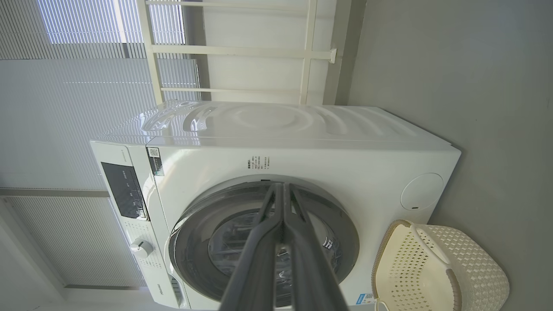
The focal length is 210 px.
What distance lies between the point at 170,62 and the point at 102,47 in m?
0.369

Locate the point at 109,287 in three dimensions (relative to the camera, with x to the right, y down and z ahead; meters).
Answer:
(-1.466, 1.134, 1.761)

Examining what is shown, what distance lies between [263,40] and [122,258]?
1.905m

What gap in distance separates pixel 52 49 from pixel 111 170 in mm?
1222

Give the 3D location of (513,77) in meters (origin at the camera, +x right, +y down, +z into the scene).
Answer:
(0.416, -0.141, 0.351)

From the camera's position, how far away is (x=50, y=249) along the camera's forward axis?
1.559m

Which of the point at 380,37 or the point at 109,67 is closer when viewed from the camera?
the point at 380,37

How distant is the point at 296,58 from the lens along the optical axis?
1.108m

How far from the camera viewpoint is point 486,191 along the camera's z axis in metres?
0.408

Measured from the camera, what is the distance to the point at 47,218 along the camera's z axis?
143.2cm

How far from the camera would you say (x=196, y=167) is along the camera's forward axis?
432mm

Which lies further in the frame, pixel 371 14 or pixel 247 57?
pixel 247 57

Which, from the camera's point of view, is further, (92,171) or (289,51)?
(92,171)

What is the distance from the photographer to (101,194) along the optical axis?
1.378m

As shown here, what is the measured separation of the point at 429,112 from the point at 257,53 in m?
0.819

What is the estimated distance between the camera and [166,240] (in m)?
0.529

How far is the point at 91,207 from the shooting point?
4.639ft

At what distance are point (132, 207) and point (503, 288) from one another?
74.2cm

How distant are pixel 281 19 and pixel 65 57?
46.93 inches

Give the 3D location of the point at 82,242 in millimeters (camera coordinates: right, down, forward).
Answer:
(-1493, 655, 1540)

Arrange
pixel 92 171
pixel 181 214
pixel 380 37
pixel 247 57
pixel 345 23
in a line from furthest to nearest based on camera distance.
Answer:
pixel 92 171 → pixel 247 57 → pixel 345 23 → pixel 380 37 → pixel 181 214

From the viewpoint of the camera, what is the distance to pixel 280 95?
1.191 m

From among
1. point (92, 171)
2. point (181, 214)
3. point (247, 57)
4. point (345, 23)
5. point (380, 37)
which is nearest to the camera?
point (181, 214)
